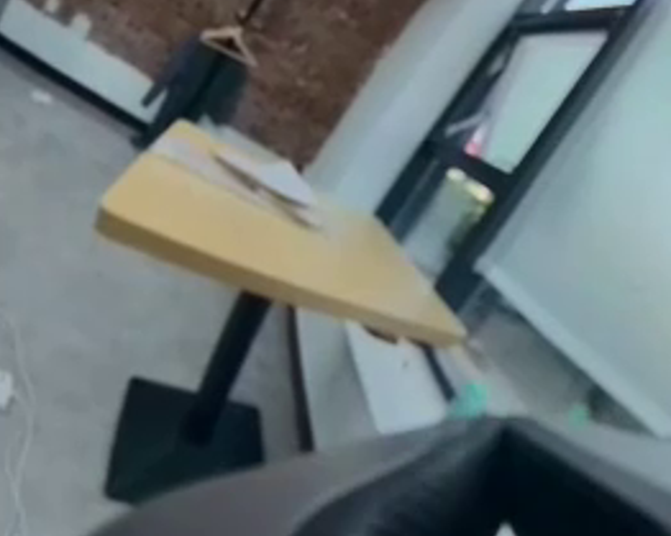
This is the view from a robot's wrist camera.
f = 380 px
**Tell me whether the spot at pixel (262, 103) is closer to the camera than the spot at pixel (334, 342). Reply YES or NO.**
NO

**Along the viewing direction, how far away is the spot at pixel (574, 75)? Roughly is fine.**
approx. 1.2 m

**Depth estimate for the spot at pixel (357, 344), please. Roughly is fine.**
approx. 1.2 m

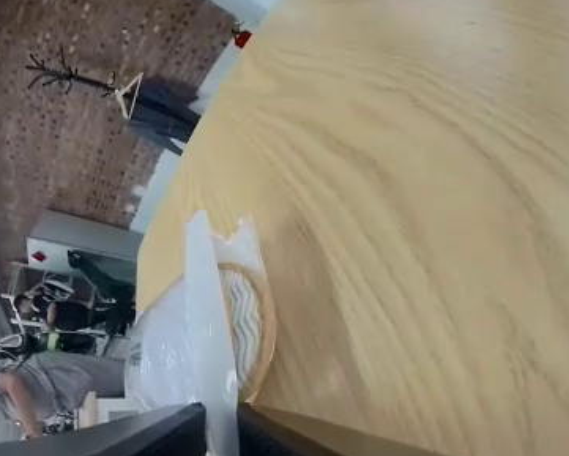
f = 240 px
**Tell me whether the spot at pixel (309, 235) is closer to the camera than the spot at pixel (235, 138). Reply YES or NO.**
YES

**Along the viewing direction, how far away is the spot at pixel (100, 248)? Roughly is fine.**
approx. 2.2 m

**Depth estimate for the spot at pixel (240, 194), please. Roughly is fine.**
approx. 0.2 m

